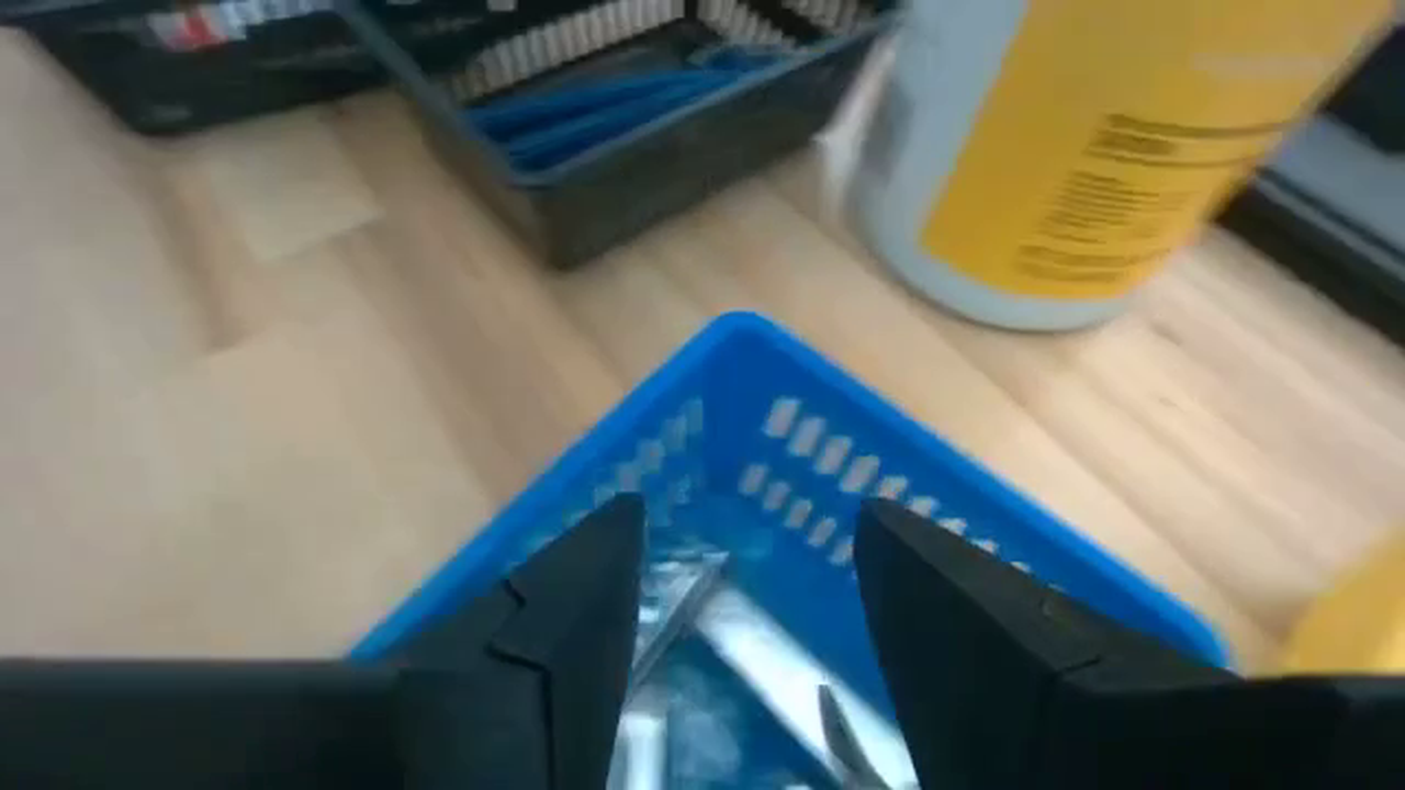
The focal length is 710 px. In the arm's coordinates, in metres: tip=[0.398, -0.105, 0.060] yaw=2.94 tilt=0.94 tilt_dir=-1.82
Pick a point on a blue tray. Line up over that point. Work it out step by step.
Blue tray: pixel (754, 439)
Where the gripper would land: (724, 630)
Gap right in the picture ≈ 0.006 m
Gap up in the picture ≈ 0.039 m
Picture right, in the arm's axes = (cos(yaw), sin(yaw)) = (cos(2.94), sin(2.94)) = (-0.980, 0.200)
Picture up, in the arm's axes = (-sin(yaw), cos(yaw)) = (-0.200, -0.980)
Move = gap right × picture right + gap up × picture up = 0.006 × (-0.980, 0.200) + 0.039 × (-0.200, -0.980) = (-0.014, -0.037) m
Goal = tip + move = (0.398, -0.105) + (-0.014, -0.037) = (0.384, -0.142) m
Distance to move = √((-0.014)² + (-0.037)²) = 0.040 m
Lined up already (within 0.02 m)? 0.040 ≥ 0.02, so no
